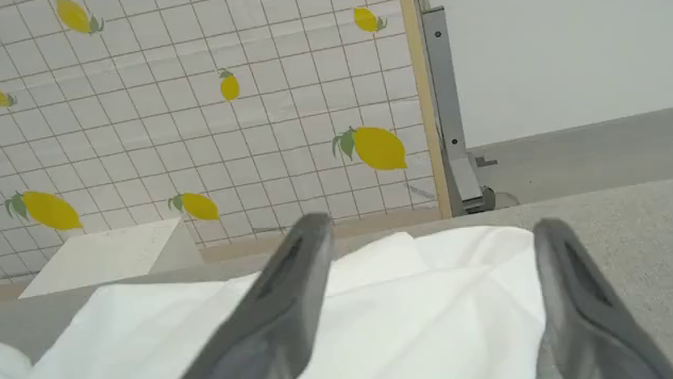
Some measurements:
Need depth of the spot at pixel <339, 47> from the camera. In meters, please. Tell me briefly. The spot at pixel <339, 47> appears at a camera distance of 0.797 meters.
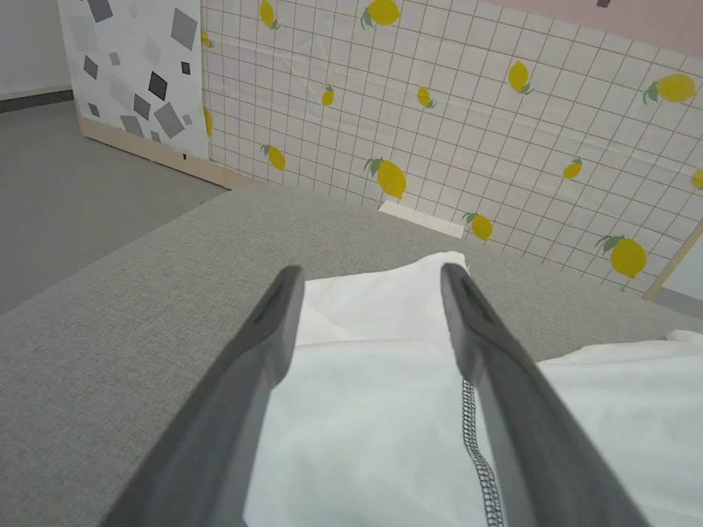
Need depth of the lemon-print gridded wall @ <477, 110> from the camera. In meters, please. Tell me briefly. The lemon-print gridded wall @ <477, 110> appears at a camera distance of 0.778 meters.
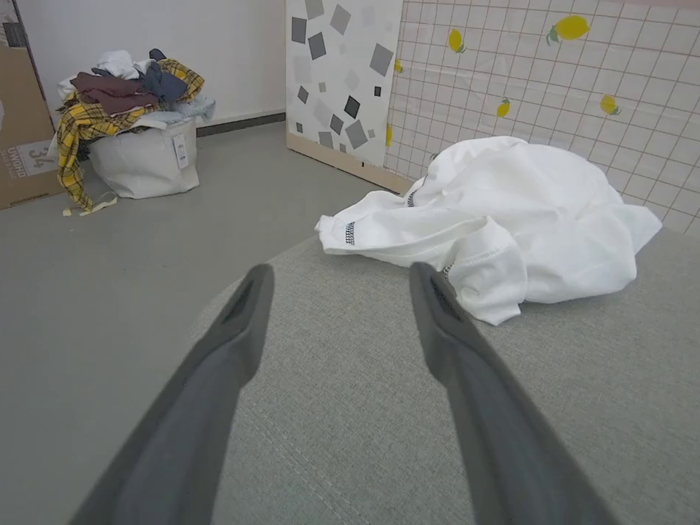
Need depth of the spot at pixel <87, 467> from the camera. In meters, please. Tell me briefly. The spot at pixel <87, 467> appears at a camera distance of 0.546 meters.
